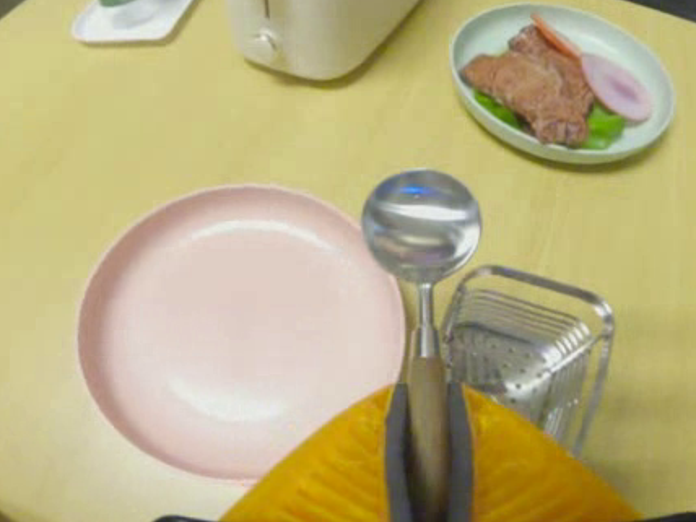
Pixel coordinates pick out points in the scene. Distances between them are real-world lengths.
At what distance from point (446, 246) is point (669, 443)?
23.6cm

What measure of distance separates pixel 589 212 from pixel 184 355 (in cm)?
30.6

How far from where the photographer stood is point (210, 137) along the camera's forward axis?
16.79 inches

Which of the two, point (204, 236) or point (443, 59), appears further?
point (443, 59)

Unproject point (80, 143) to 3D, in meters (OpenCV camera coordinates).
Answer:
(-0.250, -0.110, 0.434)

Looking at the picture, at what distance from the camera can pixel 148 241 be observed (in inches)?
13.92

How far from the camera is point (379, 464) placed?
11.0cm

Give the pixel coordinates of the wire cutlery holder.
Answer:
(530,348)

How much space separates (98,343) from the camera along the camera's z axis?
320 millimetres

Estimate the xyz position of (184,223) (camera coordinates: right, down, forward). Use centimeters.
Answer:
(-11.5, -2.7, 36.1)

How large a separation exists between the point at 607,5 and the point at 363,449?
598 mm

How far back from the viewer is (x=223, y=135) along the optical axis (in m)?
0.425

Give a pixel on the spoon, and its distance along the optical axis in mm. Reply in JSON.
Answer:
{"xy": [423, 228], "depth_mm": 197}

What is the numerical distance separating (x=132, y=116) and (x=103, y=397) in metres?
0.288

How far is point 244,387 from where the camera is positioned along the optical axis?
12.50 inches

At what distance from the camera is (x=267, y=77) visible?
45.4cm

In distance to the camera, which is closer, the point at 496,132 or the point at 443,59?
the point at 496,132

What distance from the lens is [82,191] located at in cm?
40.9

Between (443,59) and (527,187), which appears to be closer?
(527,187)
